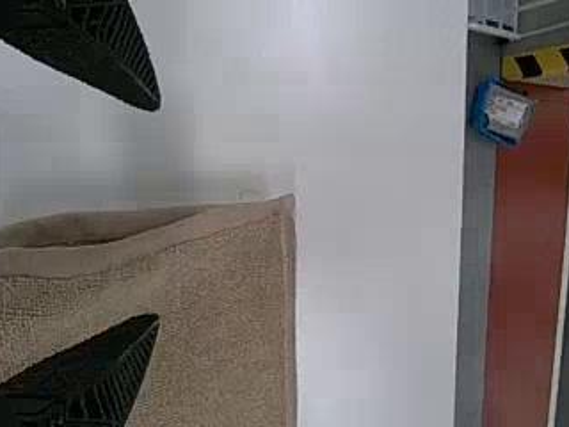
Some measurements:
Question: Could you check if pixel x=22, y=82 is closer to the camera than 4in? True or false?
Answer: false

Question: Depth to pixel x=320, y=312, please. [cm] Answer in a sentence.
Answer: From the lens, pixel x=320, y=312 is about 30.8cm away.

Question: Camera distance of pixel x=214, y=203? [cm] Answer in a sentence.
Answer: The range from the camera to pixel x=214, y=203 is 25.2cm.

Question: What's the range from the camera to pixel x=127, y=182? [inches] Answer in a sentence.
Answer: Measured from the camera, pixel x=127, y=182 is 8.9in away.

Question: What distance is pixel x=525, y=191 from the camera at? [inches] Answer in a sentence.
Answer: In camera coordinates, pixel x=525, y=191 has a depth of 77.8in.

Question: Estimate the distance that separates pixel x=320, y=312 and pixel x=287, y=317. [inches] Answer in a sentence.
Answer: The straight-line distance between pixel x=320, y=312 and pixel x=287, y=317 is 2.0in.

